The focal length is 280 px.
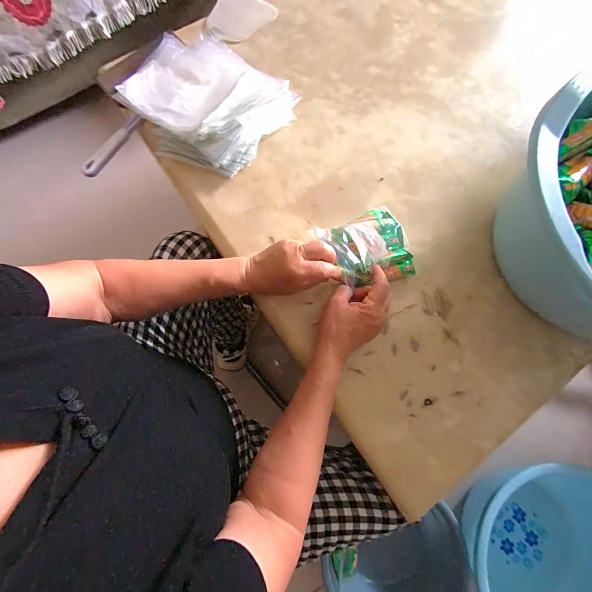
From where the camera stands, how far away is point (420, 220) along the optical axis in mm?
443

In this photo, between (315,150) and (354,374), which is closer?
(354,374)

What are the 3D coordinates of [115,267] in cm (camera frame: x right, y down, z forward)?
(-22.1, -3.5, 33.9)

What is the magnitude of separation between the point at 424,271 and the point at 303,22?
0.521m

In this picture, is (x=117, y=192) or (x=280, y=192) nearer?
(x=280, y=192)

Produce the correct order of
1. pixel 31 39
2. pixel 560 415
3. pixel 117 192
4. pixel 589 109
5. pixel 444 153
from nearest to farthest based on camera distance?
pixel 589 109
pixel 444 153
pixel 31 39
pixel 560 415
pixel 117 192

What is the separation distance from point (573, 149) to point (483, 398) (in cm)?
32.1

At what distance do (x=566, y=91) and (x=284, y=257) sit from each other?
1.156ft

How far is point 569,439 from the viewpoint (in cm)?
86.7

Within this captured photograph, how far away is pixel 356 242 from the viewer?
388 millimetres

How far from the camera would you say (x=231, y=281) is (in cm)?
35.9

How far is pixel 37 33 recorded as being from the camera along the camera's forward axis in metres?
0.741

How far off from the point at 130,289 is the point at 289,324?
8.44 inches

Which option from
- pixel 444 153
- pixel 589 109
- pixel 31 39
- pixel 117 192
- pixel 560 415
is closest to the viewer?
pixel 589 109

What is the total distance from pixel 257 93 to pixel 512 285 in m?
0.482

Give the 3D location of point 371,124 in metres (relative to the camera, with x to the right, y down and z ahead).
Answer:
(0.129, -0.292, 0.472)

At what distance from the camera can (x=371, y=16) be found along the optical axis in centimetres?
53.2

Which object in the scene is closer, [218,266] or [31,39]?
[218,266]

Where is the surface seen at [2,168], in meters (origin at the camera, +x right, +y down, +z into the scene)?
(-1.050, -0.456, 0.990)

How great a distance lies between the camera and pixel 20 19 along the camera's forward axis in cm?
70.8

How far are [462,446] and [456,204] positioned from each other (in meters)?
0.354

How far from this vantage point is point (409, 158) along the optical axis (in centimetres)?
46.2

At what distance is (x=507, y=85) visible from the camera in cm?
50.5
